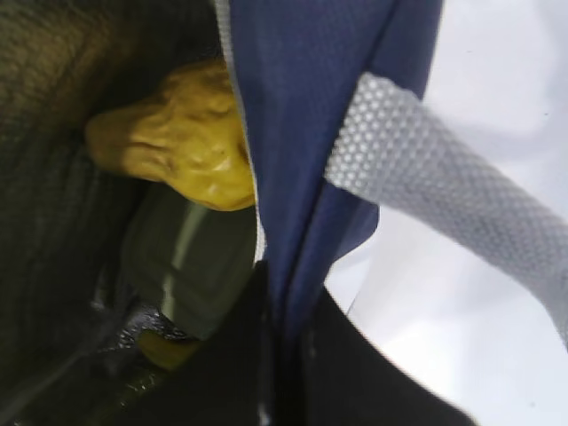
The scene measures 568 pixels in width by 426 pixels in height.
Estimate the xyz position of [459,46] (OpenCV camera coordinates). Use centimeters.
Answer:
(11.1, -9.6, 28.0)

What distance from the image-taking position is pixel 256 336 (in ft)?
0.262

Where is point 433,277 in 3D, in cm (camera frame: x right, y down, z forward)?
(9.7, 5.3, 28.7)

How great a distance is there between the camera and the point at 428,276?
288mm

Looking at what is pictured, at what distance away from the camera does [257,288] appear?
0.098 metres

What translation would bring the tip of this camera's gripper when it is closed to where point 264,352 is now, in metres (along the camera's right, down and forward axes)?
(-0.003, 0.001, -0.046)

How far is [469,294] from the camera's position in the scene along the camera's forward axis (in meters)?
0.281

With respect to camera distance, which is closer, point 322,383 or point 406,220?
point 322,383

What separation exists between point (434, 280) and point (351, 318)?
62 millimetres

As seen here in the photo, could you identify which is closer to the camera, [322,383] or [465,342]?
[322,383]

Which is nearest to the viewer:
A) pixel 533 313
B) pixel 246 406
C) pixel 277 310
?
pixel 246 406

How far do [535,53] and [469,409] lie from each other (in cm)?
22.7

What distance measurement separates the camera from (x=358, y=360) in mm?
72

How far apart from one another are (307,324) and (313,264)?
0.62 inches

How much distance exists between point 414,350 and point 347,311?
0.162 feet

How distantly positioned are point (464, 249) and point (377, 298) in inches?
2.56

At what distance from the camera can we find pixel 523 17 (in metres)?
0.270

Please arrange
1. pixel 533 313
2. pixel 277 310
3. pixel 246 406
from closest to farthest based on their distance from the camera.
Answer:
pixel 246 406 → pixel 277 310 → pixel 533 313

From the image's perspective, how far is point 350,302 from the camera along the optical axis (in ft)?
0.993

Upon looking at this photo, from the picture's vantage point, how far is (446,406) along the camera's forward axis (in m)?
0.059

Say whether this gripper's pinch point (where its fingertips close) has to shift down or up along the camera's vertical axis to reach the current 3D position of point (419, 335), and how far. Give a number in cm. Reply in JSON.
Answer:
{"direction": "down", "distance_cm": 6.7}

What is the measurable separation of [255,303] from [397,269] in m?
0.219

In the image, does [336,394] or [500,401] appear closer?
[336,394]

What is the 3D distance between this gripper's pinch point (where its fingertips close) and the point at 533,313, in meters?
0.220

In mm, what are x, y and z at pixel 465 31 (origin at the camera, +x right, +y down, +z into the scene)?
(114, -105, 279)

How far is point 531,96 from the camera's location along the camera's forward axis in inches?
10.61

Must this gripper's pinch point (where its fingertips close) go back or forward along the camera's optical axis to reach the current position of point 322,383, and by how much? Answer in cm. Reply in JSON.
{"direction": "back", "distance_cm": 5.6}
